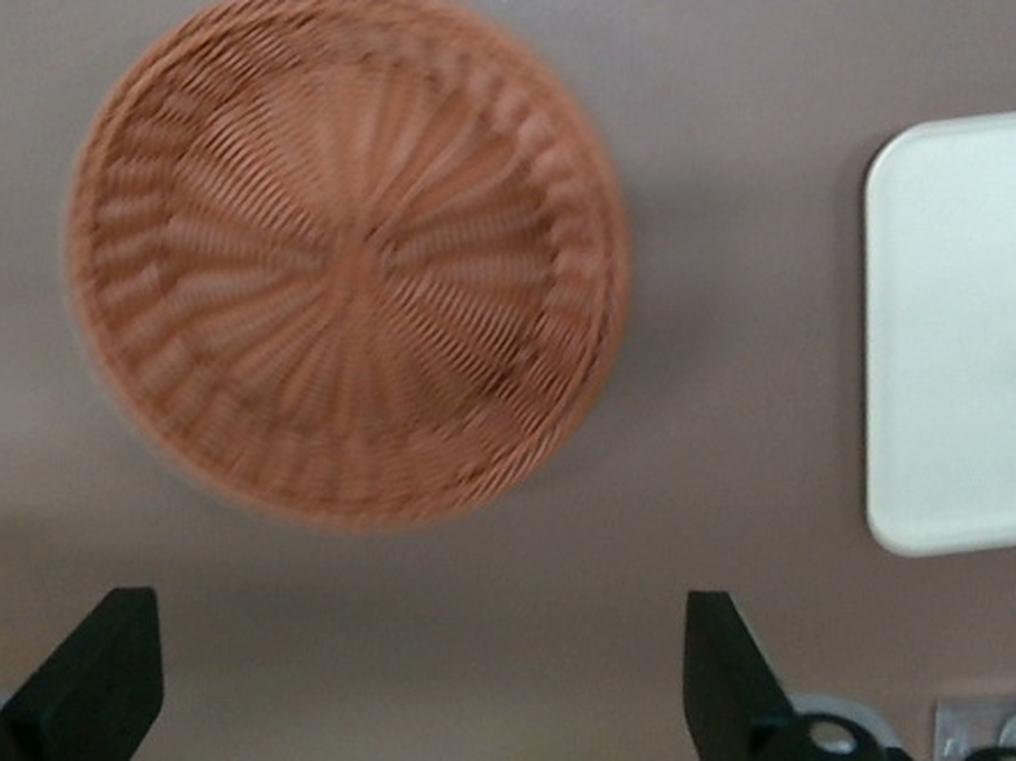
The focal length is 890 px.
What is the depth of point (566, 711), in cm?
60.8
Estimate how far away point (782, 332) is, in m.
0.528
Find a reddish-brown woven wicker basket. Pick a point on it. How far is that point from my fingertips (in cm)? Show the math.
Where the fingertips would meet: pixel (429, 603), depth ~ 16.3 cm
Reddish-brown woven wicker basket: pixel (348, 231), depth ~ 50.0 cm
Ahead = object depth - fingertip depth = 50.0 - 16.3 = 33.7 cm
Right of the fingertips ~ -7.1 cm
Down from the fingertips ~ -10.1 cm
Straight-line distance = sqrt(ahead**2 + right**2 + down**2) = sqrt(33.7**2 + (-7.1)**2 + (-10.1)**2) = 35.9 cm
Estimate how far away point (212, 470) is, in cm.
50.1
